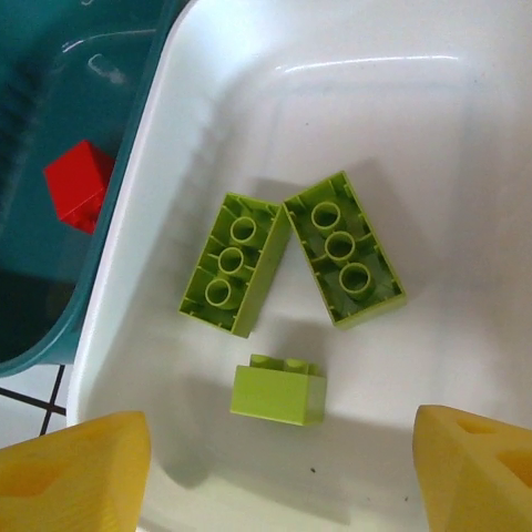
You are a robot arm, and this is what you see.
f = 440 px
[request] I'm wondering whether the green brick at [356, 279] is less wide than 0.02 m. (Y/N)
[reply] N
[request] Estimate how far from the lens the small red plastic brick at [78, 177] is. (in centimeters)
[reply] Around 23.9 cm
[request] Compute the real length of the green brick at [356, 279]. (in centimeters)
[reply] Around 6.4 cm
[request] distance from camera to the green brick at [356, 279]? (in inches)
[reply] Around 7.4 in
